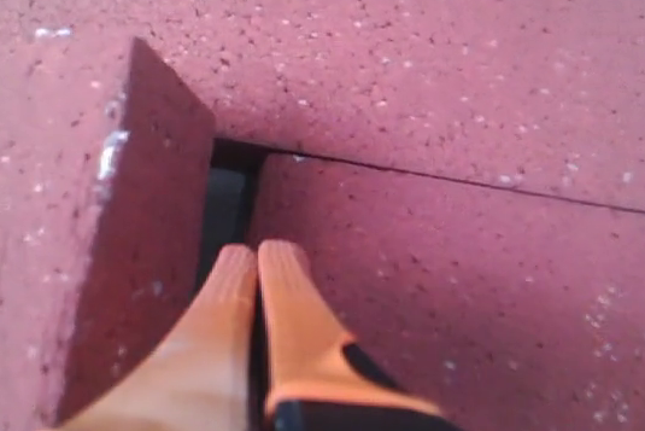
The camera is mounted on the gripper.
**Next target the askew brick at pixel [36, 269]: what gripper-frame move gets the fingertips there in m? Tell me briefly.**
You'd move 0.040 metres left, 0.012 metres up and 0.011 metres back.

